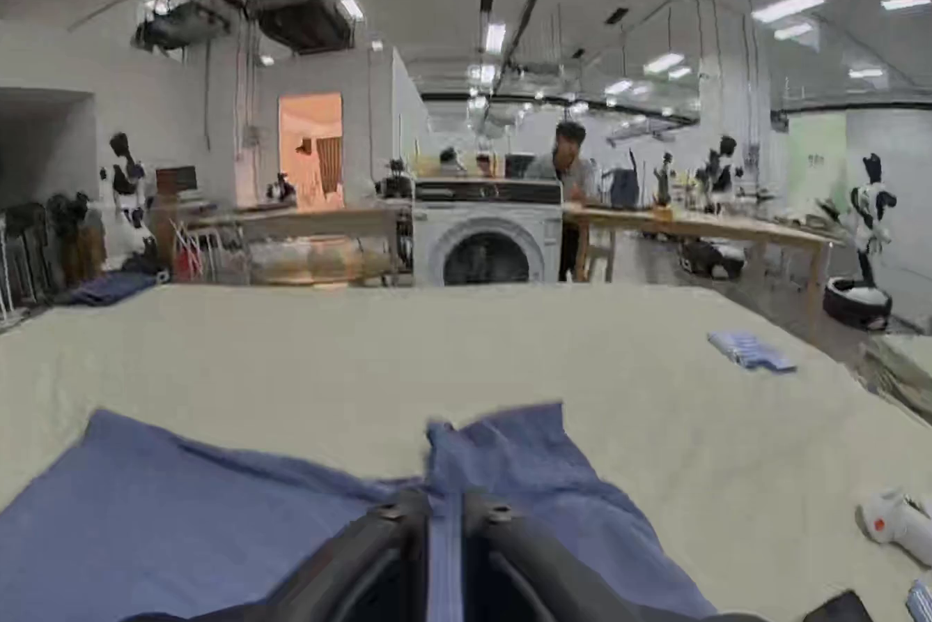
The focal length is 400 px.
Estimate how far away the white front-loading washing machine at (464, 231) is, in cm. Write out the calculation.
Actual size ≈ 57.8 cm
Edge pixels: (413, 231), (561, 231)
Size in pixels = 561 - 413 = 148 px
Distance from the camera = focal length × actual size / size in pixels = 400 × 57.8 / 148 = 156.2 cm
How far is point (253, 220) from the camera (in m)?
1.557
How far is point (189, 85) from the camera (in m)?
4.675
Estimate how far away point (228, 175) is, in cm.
529.5
